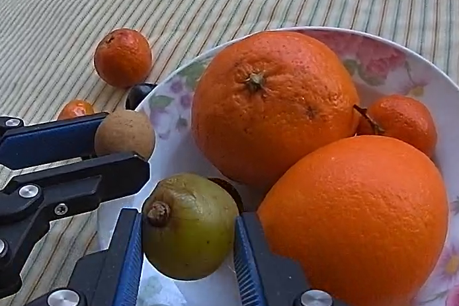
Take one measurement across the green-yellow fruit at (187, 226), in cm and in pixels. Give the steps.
Actual size ≈ 3.3 cm
Endpoints: (176, 280), (198, 175)
Apparent size = √((198 - 176)² + (280 - 175)²) = 107 px
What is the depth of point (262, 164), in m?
0.16
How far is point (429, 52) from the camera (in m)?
0.21
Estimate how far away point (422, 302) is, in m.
0.12
